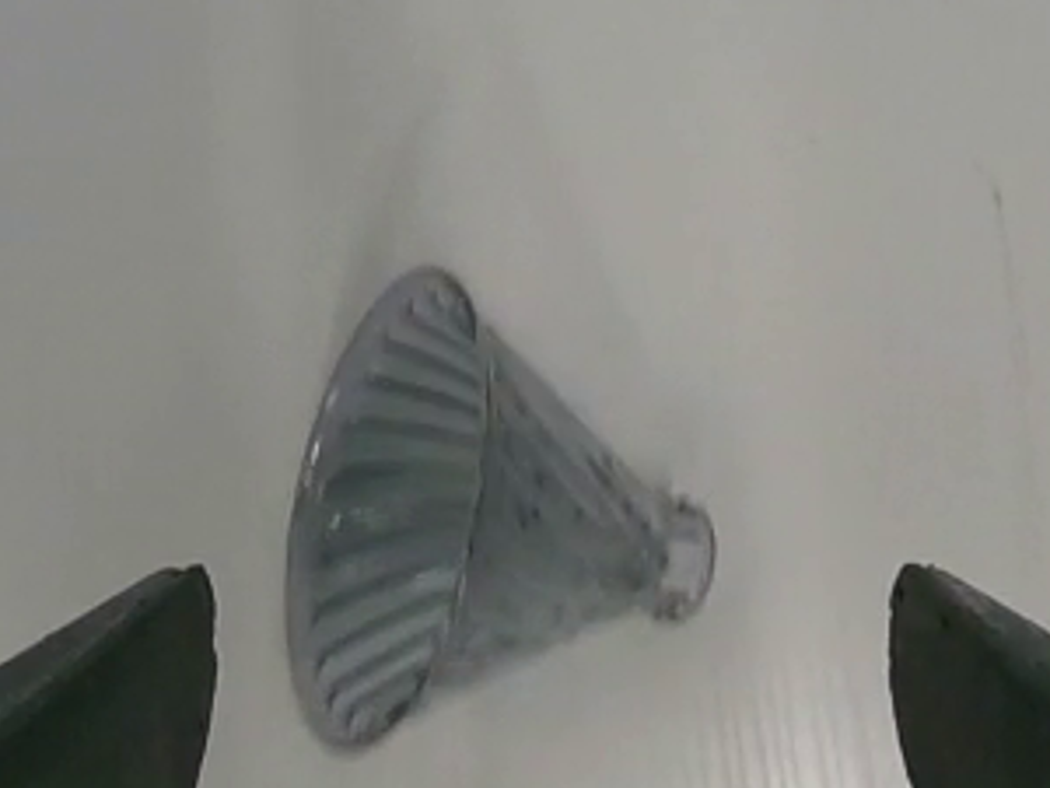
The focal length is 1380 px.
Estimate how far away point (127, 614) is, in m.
0.128
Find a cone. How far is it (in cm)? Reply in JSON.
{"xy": [467, 527], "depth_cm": 35.5}
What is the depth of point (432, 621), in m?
0.352
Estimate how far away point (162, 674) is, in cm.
13.1
